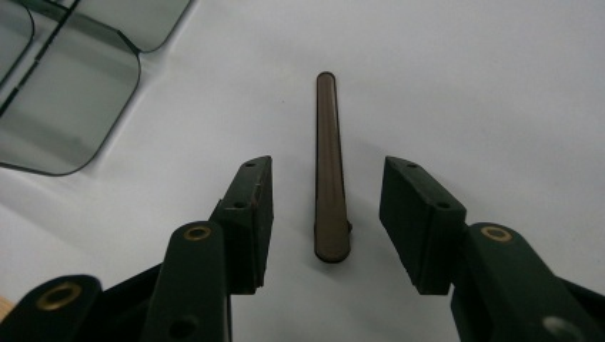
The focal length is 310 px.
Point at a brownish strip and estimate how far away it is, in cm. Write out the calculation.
Position in the image: (333, 245)
Edge pixels: (333, 76), (333, 261)
Size in the image = 261 - 76 = 185 px
Physical size ≈ 7.9 cm
Depth = focal length × physical size / size in the image = 310 × 7.9 / 185 = 13.2 cm
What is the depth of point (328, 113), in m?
0.133
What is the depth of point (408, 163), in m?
0.094
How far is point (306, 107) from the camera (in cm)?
13.5
